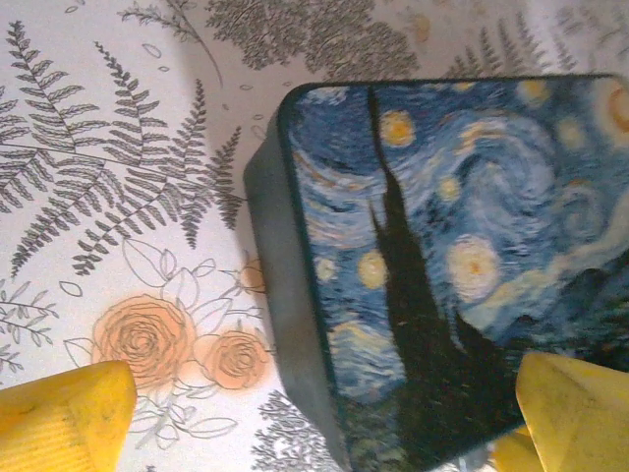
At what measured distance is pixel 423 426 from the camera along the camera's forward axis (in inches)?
4.76

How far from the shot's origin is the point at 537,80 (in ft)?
0.496

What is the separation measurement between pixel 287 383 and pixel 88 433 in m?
0.106

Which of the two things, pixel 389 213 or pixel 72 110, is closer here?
pixel 389 213

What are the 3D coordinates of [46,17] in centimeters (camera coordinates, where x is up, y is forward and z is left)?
(9.2, 15.9, 11.4)

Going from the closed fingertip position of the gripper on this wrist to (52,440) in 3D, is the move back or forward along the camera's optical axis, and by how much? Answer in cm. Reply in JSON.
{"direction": "back", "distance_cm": 2.6}

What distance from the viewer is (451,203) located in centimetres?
13.2

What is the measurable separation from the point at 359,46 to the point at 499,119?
0.104 m

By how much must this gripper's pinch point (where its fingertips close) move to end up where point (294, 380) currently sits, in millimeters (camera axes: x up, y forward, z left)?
(-26, 67, 12)

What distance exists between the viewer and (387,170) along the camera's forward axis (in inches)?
4.93

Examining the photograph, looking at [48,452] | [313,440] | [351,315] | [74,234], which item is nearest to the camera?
[48,452]

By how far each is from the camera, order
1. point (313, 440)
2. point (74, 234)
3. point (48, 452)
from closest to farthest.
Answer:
1. point (48, 452)
2. point (74, 234)
3. point (313, 440)

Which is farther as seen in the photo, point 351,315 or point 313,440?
point 313,440

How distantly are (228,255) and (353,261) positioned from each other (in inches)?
3.14

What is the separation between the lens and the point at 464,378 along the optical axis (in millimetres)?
128

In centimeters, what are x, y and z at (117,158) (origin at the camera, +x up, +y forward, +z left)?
(3.4, 16.4, 8.7)

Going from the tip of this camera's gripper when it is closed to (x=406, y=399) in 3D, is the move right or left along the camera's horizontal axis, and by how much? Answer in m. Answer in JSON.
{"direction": "right", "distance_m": 0.026}

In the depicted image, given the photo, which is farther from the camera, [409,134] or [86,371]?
[409,134]

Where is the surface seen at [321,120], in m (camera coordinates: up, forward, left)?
(0.036, 0.120, -0.001)

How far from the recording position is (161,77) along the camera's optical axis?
0.174m

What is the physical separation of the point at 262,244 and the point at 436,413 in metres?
0.094

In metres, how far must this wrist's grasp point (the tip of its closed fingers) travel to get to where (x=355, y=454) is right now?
0.037

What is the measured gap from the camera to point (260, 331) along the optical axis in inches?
7.10

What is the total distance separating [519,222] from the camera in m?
0.142

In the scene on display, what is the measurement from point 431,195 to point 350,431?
7.9 cm

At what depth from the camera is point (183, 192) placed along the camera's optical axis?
0.173m
